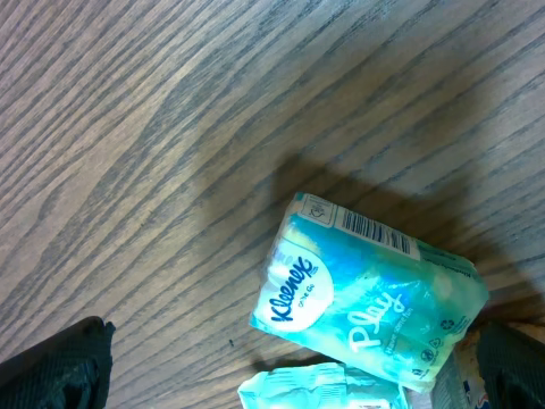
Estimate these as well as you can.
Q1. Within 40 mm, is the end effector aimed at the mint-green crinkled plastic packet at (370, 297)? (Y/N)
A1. Y

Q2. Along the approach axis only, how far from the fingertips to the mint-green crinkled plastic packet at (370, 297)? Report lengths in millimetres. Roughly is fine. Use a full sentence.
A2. The gripper's remaining advance to be level with the mint-green crinkled plastic packet at (370, 297) is 25 mm.

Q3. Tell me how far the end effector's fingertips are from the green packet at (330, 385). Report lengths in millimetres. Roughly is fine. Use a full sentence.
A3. The distance separating the green packet at (330, 385) from the fingertips is 103 mm.

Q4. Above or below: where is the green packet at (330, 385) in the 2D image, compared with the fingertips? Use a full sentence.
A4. In the 2D image, the green packet at (330, 385) is below the fingertips.

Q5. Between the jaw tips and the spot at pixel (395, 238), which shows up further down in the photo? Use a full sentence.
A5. The jaw tips are further down in the photo.

